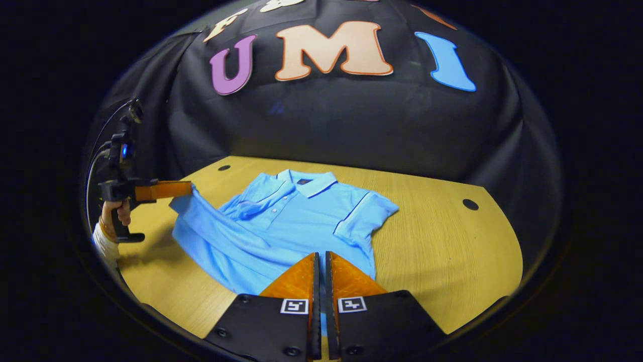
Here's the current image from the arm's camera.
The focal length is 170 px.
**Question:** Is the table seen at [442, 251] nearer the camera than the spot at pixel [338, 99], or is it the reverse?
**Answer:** the table seen at [442, 251]

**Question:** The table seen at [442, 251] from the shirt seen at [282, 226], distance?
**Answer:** 29.9cm

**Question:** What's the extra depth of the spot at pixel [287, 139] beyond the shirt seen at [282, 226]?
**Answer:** 26.3cm

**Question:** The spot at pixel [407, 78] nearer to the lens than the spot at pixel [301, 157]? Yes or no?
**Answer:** yes

